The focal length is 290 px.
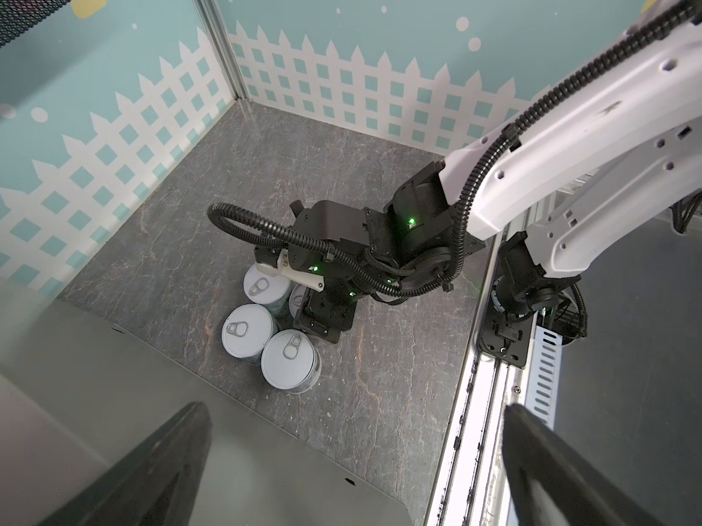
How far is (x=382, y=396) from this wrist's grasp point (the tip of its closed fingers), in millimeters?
375

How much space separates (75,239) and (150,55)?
1.241ft

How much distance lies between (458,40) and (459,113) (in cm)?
13.1

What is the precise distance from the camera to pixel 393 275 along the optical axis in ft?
0.895

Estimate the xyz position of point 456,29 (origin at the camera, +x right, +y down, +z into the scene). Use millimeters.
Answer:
(179, -372, 487)

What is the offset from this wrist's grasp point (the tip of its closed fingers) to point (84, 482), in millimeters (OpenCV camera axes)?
(-99, 28, 17)

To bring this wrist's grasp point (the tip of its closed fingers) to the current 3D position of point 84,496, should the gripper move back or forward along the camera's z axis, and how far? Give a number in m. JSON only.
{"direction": "back", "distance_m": 0.033}

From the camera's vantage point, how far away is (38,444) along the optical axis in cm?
11.9

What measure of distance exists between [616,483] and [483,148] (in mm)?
446

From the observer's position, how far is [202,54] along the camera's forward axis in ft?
2.261

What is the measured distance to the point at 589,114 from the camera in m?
0.182

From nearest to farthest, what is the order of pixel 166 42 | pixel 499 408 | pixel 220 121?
pixel 499 408 → pixel 166 42 → pixel 220 121

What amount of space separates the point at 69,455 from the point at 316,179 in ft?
1.886

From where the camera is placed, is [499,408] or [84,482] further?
[499,408]

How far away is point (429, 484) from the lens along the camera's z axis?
39.3 cm

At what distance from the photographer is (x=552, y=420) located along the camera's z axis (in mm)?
413

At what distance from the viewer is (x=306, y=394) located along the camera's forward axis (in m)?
0.450

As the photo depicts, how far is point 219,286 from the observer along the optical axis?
538mm

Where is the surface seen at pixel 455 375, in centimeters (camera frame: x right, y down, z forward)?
(15.7, 15.8, 44.8)

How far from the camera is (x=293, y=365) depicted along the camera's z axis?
407 millimetres

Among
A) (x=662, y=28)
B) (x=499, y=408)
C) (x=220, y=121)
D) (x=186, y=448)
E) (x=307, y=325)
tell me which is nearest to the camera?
(x=186, y=448)

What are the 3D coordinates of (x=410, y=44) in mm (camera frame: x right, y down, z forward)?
(112, -382, 537)

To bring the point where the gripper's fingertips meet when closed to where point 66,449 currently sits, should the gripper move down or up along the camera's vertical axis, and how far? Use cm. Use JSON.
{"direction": "down", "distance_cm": 2.0}

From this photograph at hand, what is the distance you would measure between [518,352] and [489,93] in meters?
0.439

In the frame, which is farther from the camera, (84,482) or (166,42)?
(166,42)

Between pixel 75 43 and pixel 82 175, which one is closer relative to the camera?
pixel 75 43

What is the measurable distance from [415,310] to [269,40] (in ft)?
2.113
